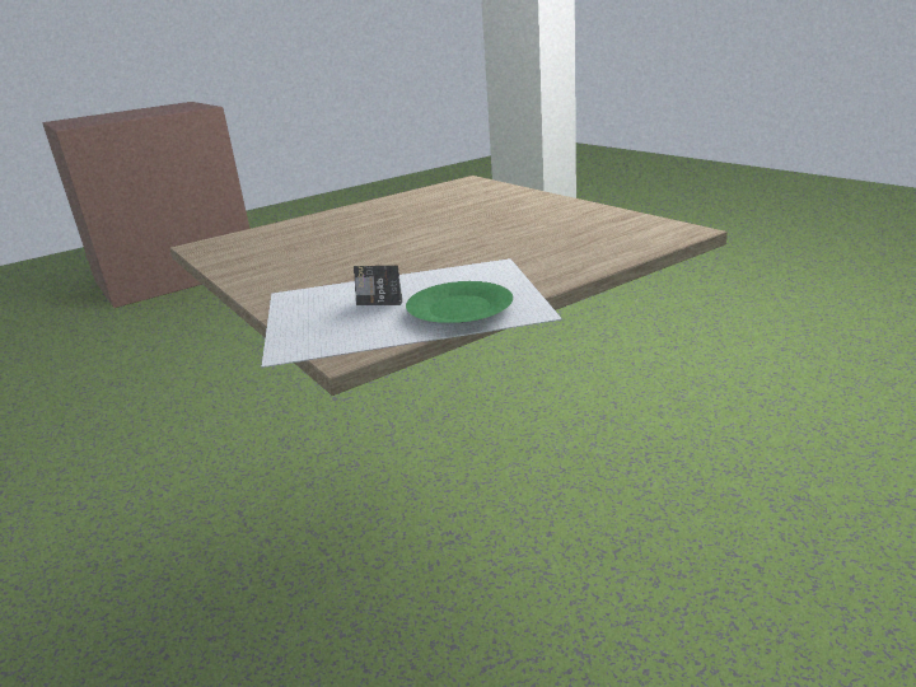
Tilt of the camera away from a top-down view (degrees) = 64
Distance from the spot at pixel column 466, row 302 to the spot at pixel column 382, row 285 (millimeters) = 141
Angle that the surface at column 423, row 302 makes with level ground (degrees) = 18
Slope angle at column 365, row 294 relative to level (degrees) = 76
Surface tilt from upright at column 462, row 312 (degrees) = 85
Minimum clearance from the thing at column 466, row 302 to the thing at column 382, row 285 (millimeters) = 20
